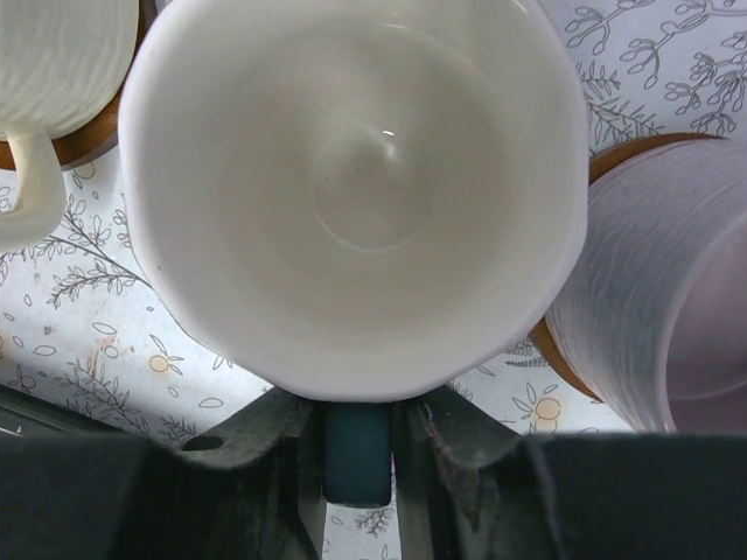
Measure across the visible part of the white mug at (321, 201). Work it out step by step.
Physical size ≈ 8.5 cm
Edge pixels: (126, 201), (585, 201)
Size in pixels = 585 − 126 = 459 px
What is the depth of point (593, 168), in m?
0.186
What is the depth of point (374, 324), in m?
0.108
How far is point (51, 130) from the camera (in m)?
0.181
